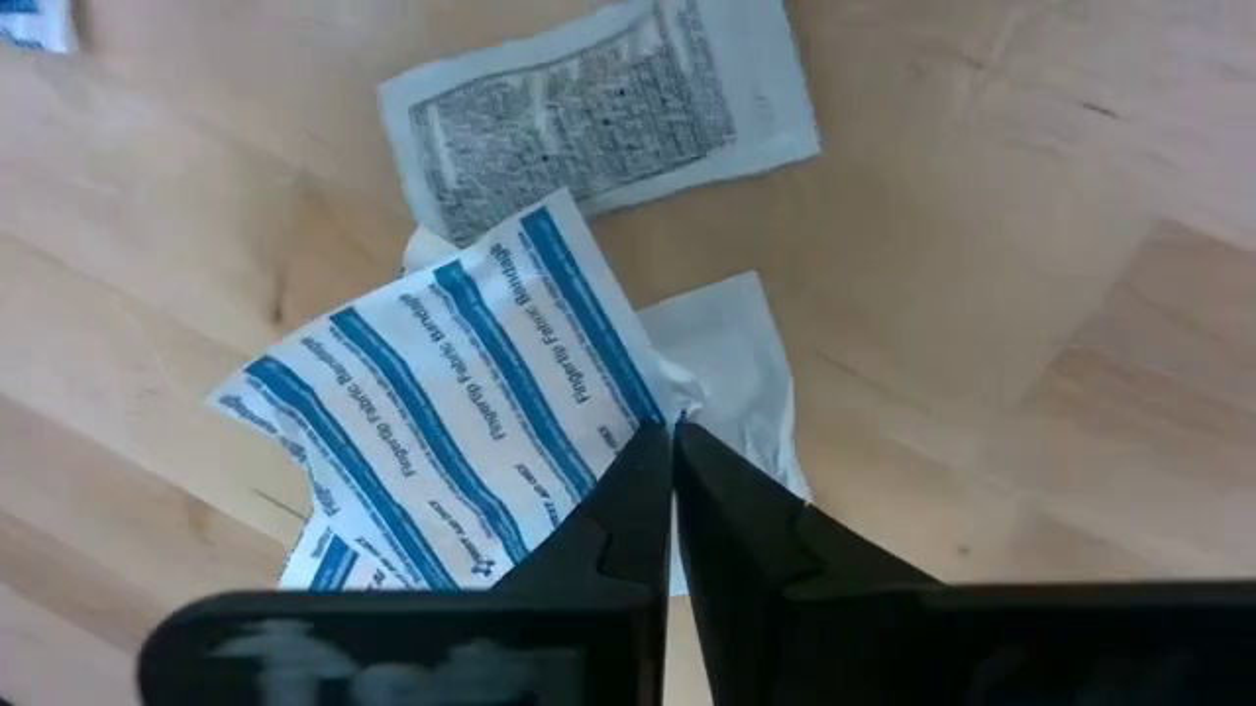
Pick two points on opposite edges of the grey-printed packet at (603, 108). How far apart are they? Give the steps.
Physical span: about 6.2 cm
Endpoints: (397, 162), (798, 59)
Span in pixels = sqrt((798 - 397)^2 + (162 - 59)^2) = 414 px
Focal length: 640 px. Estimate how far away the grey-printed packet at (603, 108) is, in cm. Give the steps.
Depth = focal length * physical span / span in pixels = 640 * 6.2 / 414 = 9.6 cm
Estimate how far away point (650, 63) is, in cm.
8.5
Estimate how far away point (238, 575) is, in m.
0.16
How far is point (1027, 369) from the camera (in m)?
0.09
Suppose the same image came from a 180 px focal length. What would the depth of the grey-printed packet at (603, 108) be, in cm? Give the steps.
Depth = focal length * physical span / span in pixels = 180 * 6.2 / 414 = 2.7 cm
